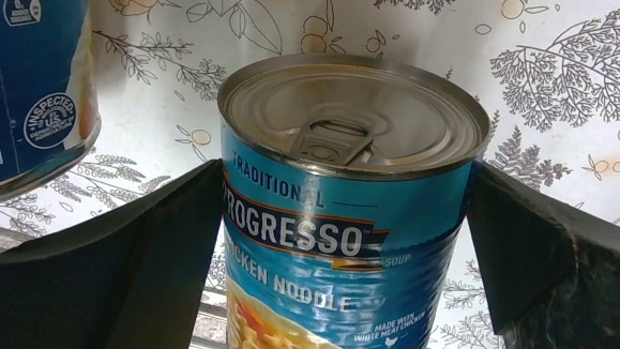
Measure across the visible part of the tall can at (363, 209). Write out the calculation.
Actual size ~ 6.8 cm
Edges: (225, 209), (462, 209)
Size in the image = 462 - 225 = 237 px
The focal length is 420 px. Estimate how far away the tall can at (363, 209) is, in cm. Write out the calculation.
Depth = focal length * actual size / size in the image = 420 * 6.8 / 237 = 12.1 cm
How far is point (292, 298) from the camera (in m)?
0.113
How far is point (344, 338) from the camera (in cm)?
11.7
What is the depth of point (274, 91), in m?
0.139
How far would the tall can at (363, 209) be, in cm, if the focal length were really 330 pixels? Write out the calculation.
Depth = focal length * actual size / size in the image = 330 * 6.8 / 237 = 9.5 cm
